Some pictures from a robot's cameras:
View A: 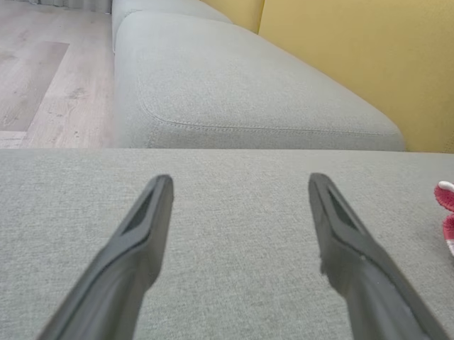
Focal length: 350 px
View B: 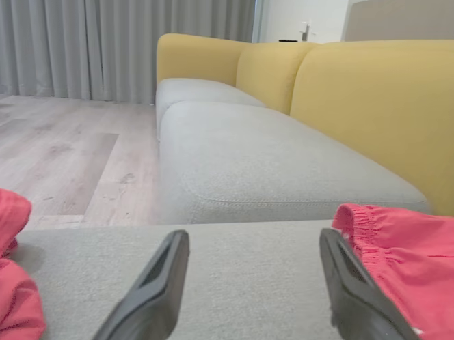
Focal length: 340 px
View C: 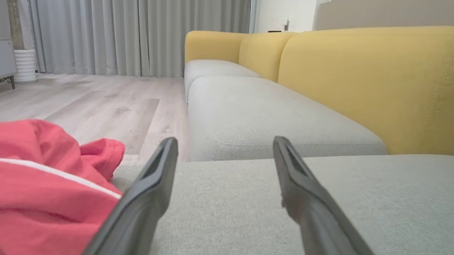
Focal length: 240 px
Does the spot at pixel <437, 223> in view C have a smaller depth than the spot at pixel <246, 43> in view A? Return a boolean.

True

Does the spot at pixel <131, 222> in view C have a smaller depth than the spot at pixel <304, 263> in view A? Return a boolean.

True

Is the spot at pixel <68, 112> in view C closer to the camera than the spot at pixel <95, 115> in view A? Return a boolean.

False

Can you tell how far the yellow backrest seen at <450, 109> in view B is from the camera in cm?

Approx. 72.1 cm

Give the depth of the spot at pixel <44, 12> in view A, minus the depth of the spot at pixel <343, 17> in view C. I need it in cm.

118.2 cm

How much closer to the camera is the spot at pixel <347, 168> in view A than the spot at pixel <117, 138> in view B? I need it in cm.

174.8 cm

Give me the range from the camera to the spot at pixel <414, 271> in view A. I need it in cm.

Approx. 24.7 cm

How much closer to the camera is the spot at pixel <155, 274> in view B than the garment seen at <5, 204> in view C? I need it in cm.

7.4 cm

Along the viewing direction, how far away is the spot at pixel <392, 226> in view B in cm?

Approx. 29.1 cm

